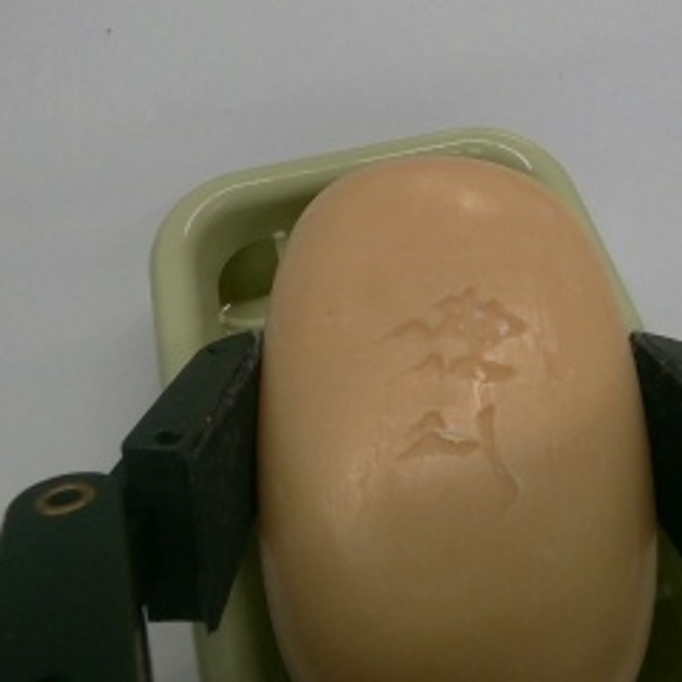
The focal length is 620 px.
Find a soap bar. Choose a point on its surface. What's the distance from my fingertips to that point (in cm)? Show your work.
Where the fingertips would meet: pixel (436, 382), depth ≈ 11.4 cm
Soap bar: pixel (456, 532), depth ≈ 7.2 cm
Ahead = object depth − fingertip depth = 7.2 − 11.4 = -4.2 cm
Right of the fingertips ≈ -0.1 cm
Down from the fingertips ≈ 1.5 cm
Distance = √(ahead² + right² + down²) = √((-4.2)² + (-0.1)² + 1.5²) = 4.5 cm
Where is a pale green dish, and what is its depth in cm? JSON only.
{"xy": [223, 237], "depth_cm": 12.4}
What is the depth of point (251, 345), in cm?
9.3
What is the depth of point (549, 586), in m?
0.072
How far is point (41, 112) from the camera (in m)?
0.170
